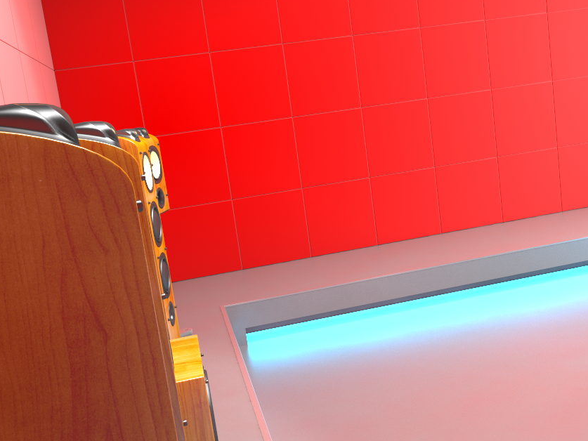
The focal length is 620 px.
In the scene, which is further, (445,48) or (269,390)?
(445,48)

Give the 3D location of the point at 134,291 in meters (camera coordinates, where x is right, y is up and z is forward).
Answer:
(-0.12, -0.05, 0.46)

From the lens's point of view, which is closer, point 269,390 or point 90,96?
point 269,390

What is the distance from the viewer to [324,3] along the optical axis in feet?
13.9

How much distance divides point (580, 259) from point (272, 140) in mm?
2149

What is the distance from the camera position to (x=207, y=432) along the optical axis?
171 cm

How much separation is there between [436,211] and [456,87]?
91 centimetres

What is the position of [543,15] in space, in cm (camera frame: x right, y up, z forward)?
(183, 151, 457)

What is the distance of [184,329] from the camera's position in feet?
10.4

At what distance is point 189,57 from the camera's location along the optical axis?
4.09 metres

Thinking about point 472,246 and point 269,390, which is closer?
point 269,390

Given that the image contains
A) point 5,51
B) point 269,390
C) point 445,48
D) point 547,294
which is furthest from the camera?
point 445,48

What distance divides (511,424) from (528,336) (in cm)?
89

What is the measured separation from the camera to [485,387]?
272cm

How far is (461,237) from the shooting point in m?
4.43

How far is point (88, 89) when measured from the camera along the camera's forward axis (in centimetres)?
399

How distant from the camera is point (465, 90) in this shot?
14.8 ft

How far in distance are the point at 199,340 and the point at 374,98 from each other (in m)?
2.23

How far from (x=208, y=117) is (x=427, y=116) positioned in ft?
5.15

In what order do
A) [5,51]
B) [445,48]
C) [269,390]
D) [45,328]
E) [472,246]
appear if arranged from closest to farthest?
[45,328] < [5,51] < [269,390] < [472,246] < [445,48]

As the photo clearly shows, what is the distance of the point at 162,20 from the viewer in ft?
13.2

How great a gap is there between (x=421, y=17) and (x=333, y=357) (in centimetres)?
252

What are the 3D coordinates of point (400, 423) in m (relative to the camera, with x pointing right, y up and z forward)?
(0.43, -0.81, 2.51)
